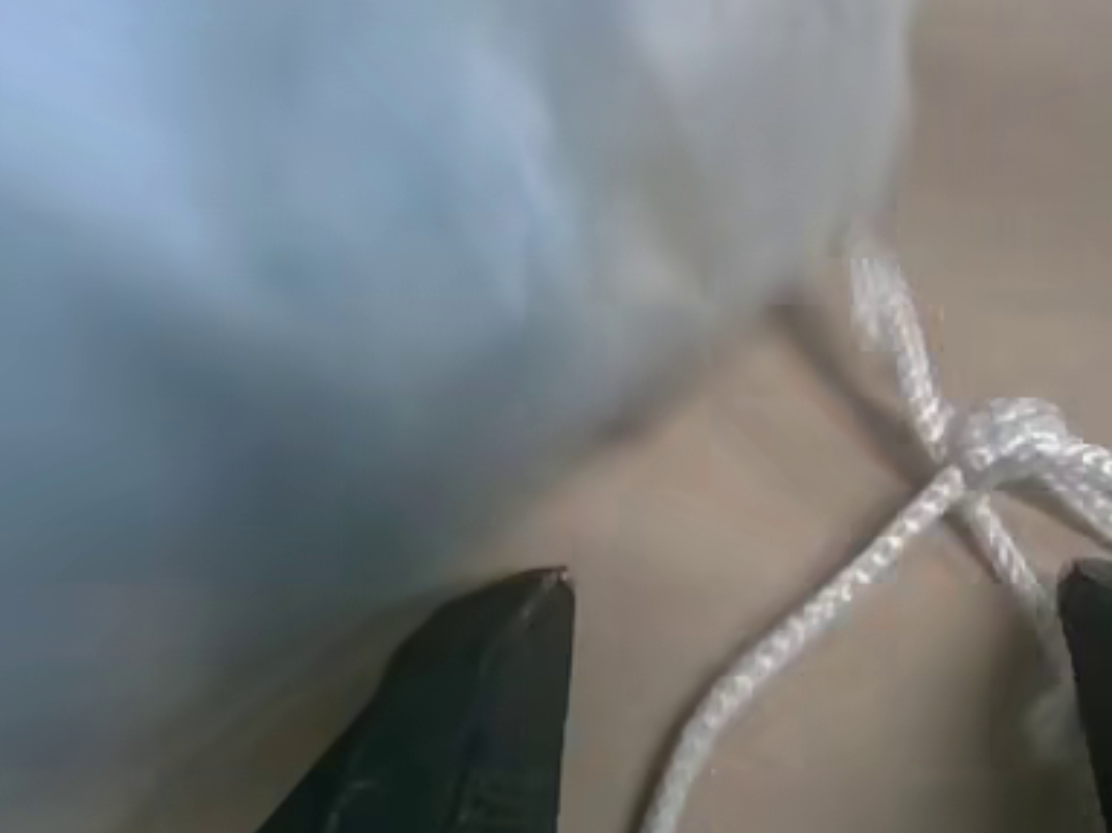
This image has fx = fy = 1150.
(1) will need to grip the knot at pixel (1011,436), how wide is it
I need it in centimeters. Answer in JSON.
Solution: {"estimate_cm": 1.1}
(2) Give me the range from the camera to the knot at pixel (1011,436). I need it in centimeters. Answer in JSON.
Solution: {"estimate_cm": 10.8}
